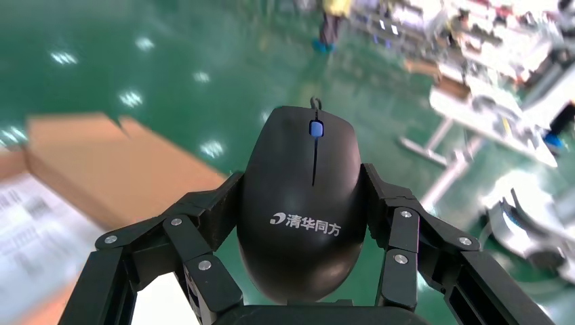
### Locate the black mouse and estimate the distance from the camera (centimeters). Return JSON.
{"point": [303, 204], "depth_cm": 12.4}

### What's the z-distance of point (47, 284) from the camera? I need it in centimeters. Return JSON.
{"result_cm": 34.1}

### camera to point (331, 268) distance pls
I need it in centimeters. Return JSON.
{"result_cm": 12.1}

